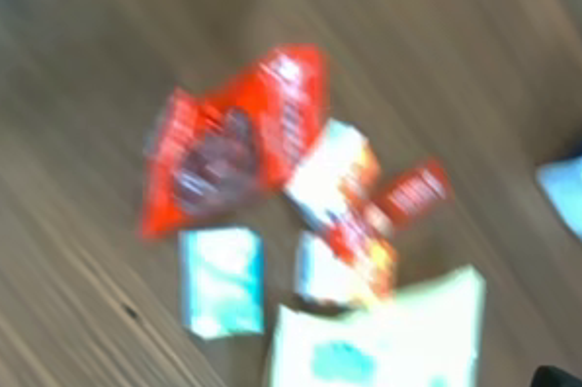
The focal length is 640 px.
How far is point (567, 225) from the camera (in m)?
0.636
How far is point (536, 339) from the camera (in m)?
0.619
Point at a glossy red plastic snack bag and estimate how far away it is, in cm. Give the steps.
Location: (233, 137)
Endpoints: (211, 95), (253, 194)
Size in pixels = √((253 − 211)² + (194 − 95)²) = 108 px
Actual size ≈ 7.7 cm
Depth = focal length × actual size / size in pixels = 640 × 7.7 / 108 = 45.6 cm
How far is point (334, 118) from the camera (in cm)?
53.5
